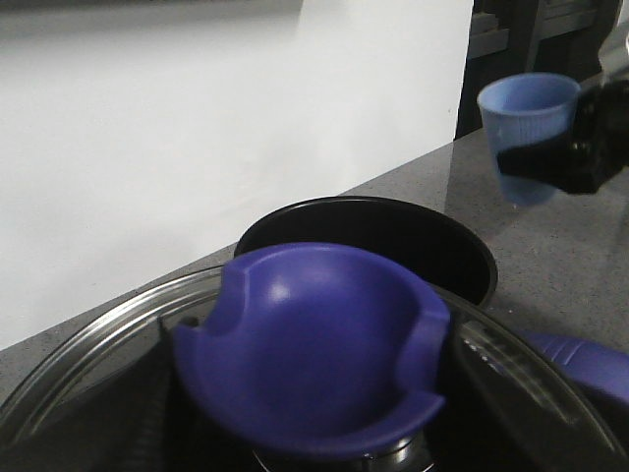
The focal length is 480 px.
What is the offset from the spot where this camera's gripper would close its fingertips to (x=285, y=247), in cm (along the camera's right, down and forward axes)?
(-0.7, -2.5, 1.0)

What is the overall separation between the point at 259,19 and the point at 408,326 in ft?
1.508

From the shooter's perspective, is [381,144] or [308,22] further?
[381,144]

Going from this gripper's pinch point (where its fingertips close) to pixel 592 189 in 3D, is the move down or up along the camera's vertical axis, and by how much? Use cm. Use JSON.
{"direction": "up", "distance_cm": 5.5}

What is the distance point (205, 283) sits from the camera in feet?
0.639

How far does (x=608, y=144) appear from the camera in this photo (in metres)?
0.393

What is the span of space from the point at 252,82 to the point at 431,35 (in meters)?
0.323

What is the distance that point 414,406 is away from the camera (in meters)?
0.089

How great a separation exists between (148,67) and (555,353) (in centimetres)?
38.9

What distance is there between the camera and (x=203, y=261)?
559 millimetres

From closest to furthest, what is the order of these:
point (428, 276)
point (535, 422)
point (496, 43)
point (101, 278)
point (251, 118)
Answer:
point (535, 422), point (428, 276), point (101, 278), point (251, 118), point (496, 43)

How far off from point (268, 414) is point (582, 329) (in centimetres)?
46.5

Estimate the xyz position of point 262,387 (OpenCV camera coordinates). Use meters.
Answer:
(-0.011, 0.036, 0.103)

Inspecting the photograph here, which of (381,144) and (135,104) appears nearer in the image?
(135,104)

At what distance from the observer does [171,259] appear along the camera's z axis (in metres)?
0.533

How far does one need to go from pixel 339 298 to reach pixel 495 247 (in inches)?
20.60

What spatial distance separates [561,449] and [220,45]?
0.474 m

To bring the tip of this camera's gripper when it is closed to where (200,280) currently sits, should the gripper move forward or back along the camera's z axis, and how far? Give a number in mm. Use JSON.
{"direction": "forward", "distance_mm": 80}

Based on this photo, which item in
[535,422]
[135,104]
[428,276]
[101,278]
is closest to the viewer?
[535,422]

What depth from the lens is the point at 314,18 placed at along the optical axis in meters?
0.549

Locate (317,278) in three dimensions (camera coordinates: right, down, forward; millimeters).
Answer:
(1, 16, 124)

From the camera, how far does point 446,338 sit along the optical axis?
0.329ft

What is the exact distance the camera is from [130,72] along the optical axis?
16.88 inches

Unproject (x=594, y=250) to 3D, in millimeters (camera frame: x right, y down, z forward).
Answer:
(336, 41, 589)

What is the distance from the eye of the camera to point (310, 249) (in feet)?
0.417

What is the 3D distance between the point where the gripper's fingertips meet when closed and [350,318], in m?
0.012

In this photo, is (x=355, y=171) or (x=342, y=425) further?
(x=355, y=171)
